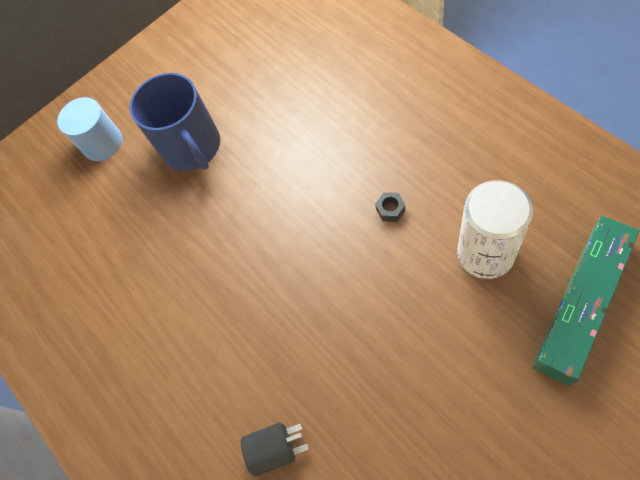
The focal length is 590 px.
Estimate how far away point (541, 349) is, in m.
0.618
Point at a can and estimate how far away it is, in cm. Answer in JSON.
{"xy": [493, 228], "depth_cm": 57.6}
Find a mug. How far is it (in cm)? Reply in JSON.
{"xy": [167, 109], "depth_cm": 80.7}
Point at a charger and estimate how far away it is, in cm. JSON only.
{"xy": [270, 448], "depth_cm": 60.1}
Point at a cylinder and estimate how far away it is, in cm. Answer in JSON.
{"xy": [90, 129], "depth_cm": 77.7}
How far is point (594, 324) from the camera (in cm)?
60.8
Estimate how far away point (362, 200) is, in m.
0.747
